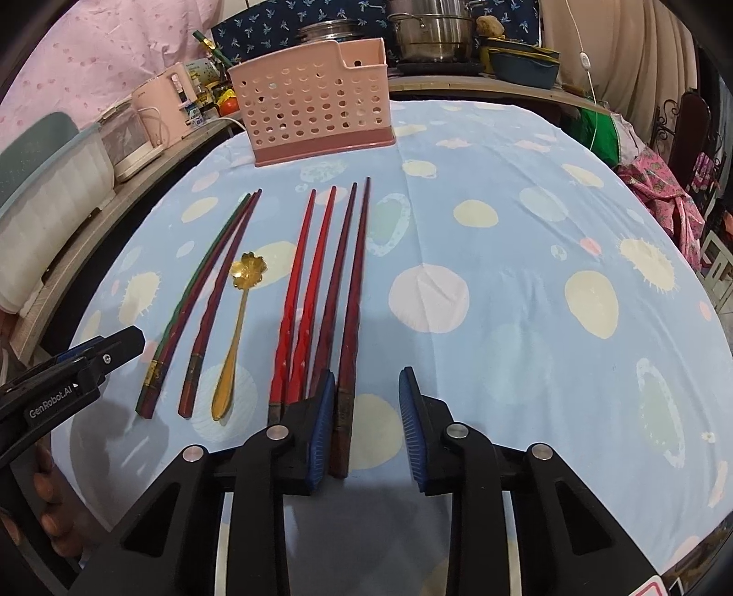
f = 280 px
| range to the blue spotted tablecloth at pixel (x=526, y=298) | 146 mm |
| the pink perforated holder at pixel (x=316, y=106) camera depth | 265 mm |
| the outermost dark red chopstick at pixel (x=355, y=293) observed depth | 166 mm |
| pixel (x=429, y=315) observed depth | 150 mm |
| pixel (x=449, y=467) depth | 62 mm |
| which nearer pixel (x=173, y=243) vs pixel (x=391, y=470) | pixel (x=391, y=470) |
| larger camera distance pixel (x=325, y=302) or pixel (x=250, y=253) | pixel (x=250, y=253) |
